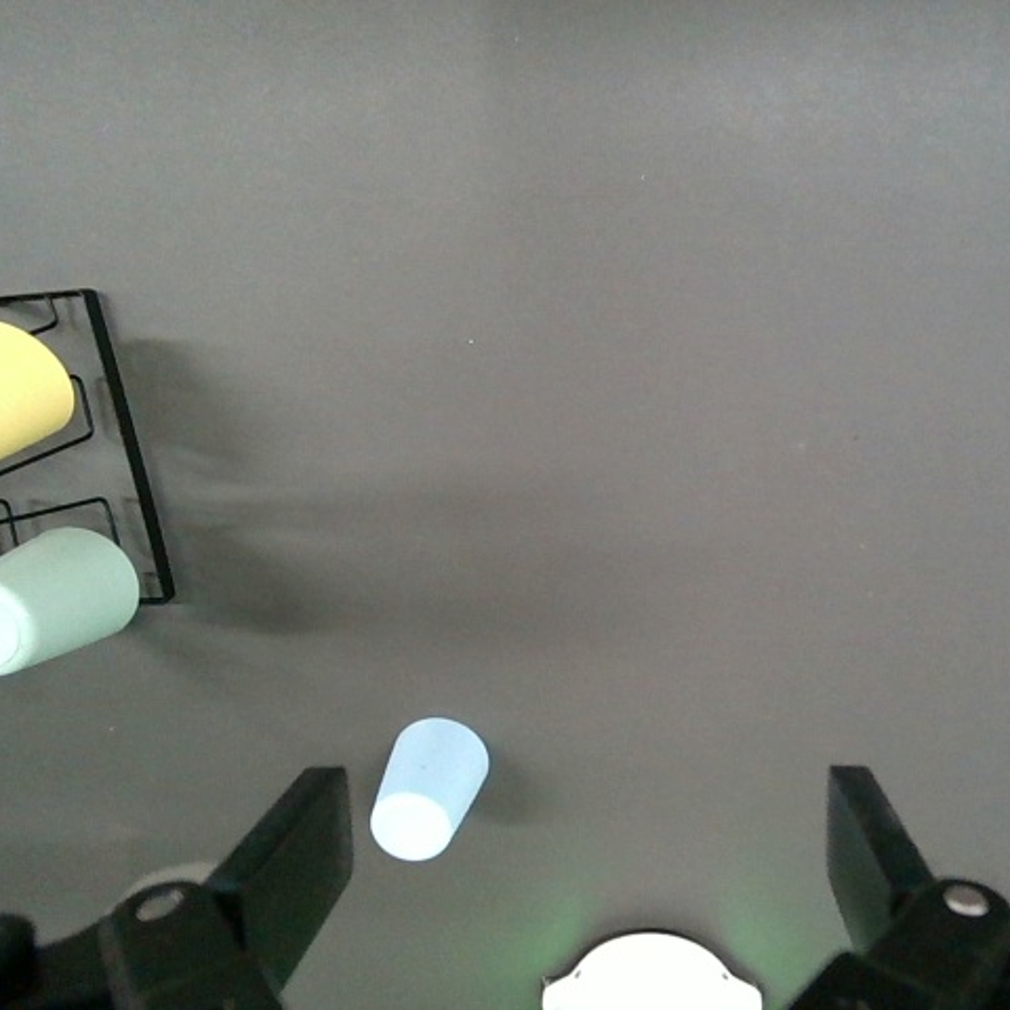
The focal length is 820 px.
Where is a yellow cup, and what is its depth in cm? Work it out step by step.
Pixel: (11, 390)
Edges: (11, 327), (11, 453)
Apparent size = 453 - 327 = 126 px
Real size: about 7.0 cm
Distance = focal length * real size / apparent size = 820 * 7.0 / 126 = 45.6 cm
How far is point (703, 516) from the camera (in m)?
0.57
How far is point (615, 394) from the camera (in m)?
0.55
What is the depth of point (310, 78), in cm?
49.4
